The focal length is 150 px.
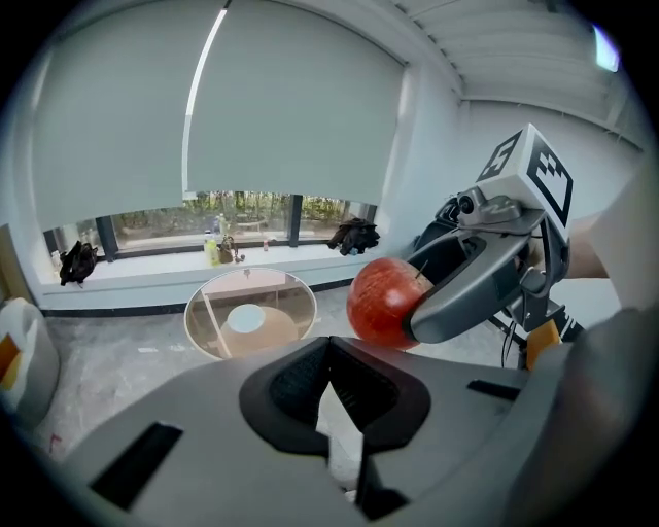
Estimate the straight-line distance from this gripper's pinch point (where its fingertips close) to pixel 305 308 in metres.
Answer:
0.681

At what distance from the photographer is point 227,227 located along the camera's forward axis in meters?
1.262

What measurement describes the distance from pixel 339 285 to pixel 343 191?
0.999 metres

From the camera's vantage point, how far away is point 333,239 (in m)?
1.689

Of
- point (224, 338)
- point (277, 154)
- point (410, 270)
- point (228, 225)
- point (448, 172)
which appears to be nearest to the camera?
point (410, 270)

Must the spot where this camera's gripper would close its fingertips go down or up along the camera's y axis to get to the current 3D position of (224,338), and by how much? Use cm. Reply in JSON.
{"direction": "down", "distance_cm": 24.0}

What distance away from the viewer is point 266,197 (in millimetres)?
1303

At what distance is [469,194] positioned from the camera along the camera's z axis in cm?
11.6

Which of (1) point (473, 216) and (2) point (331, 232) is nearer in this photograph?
(1) point (473, 216)

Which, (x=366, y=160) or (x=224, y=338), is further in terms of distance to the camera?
(x=366, y=160)

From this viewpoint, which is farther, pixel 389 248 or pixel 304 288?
pixel 389 248

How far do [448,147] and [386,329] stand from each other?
102.56 inches

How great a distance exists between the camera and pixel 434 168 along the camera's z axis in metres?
1.539

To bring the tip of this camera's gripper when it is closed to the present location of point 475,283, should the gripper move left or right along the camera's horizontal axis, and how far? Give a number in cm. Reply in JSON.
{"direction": "right", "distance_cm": 7.1}

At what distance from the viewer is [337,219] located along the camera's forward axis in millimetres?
1779

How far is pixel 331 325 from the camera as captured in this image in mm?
1253

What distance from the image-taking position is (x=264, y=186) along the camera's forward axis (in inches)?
42.89

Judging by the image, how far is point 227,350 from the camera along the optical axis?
0.462 metres

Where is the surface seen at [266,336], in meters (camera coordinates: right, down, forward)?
(-0.254, 0.291, 0.560)

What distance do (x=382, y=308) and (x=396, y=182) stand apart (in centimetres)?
180.3

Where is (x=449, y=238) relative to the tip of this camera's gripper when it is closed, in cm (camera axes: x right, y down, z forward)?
(11.4, -7.9, 2.7)

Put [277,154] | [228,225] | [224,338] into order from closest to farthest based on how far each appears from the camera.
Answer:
[224,338]
[277,154]
[228,225]

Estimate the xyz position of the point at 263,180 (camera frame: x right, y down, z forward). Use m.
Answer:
(-0.516, -0.634, 1.063)

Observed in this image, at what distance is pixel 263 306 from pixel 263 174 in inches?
37.91

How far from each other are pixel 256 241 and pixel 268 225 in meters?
0.195

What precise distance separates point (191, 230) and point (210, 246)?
1.587 feet

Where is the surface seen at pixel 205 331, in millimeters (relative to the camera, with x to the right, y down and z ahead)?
(-508, 282, 504)
